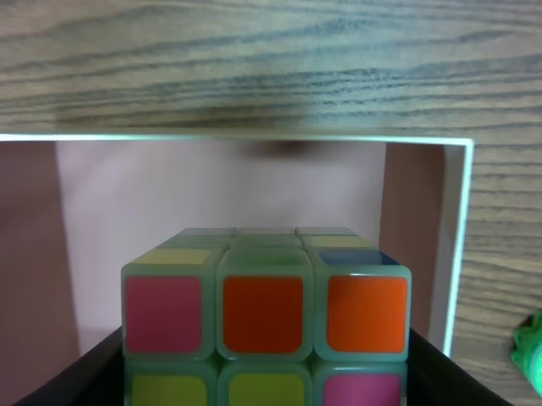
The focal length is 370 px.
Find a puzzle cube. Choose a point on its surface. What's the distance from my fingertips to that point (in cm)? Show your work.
Where the fingertips would meet: at (261, 336), depth ≈ 9.5 cm
Puzzle cube: at (263, 314), depth ≈ 6.9 cm
Forward = object depth - fingertip depth = 6.9 - 9.5 = -2.6 cm
Right of the fingertips ≈ 0.0 cm
Down from the fingertips ≈ -1.4 cm
Straight-line distance = √(forward² + right² + down²) = √((-2.6)² + 0.0² + (-1.4)²) = 3.0 cm
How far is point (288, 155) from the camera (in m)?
0.202
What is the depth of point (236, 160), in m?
0.205
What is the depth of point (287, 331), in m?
0.069
